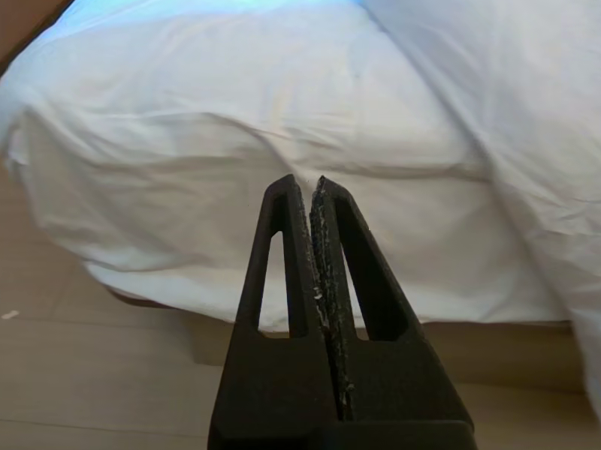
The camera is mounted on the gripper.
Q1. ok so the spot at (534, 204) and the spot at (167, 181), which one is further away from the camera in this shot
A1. the spot at (167, 181)

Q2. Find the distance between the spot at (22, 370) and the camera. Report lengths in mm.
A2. around 842 mm

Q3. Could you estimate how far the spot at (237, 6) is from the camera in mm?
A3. around 578 mm

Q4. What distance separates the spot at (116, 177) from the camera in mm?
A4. around 499 mm

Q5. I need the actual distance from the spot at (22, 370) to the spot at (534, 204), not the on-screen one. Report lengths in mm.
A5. around 857 mm

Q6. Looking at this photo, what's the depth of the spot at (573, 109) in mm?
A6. around 404 mm

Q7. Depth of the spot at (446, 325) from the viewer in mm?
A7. around 736 mm

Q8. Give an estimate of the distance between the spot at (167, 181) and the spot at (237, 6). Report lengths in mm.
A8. around 244 mm

